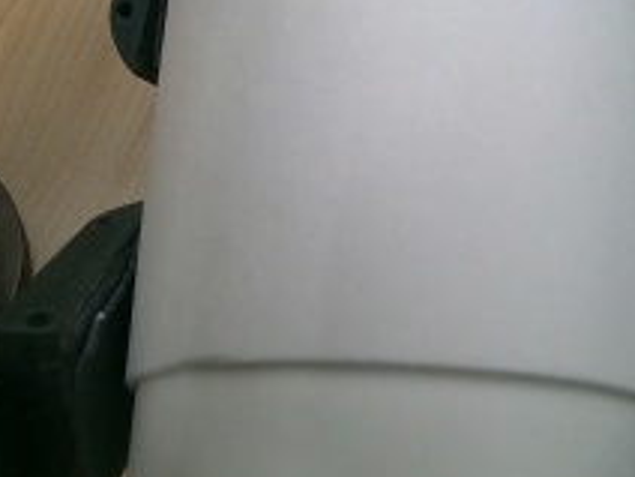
What distance separates the point at column 109, row 436 from the camera (mm)? 77 mm
Measure the point at column 603, row 112 to the point at column 85, row 19, straight line. I need it in mm. 257 mm
Tell me how far into the scene the point at column 262, row 4 sits, measured from the camera. I need it in mm. 65 mm
Compute the depth of the point at column 85, row 19 in camera coordinates. I need it in mm. 272 mm
Could you tell me how far apart the point at column 109, row 436 and the point at column 262, row 4 really are (mm)? 52 mm
Depth of the point at column 277, row 43 from the viewer (mm)? 64 mm
what depth is the point at column 603, row 112 at
I need it in mm. 63 mm
Give me the range from the camera to the point at column 576, row 25. I need it in mm. 62 mm
